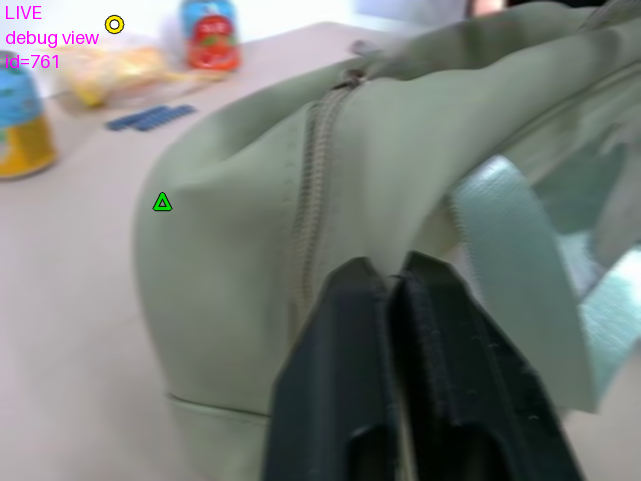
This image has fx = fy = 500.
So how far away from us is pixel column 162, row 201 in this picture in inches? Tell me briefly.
The distance from the camera to pixel column 162, row 201 is 5 inches.
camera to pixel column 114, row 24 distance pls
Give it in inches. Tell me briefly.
The depth of pixel column 114, row 24 is 24 inches.
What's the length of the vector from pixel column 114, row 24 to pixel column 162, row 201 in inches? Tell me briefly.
Pixel column 162, row 201 lies at a distance from pixel column 114, row 24 of about 22 inches.
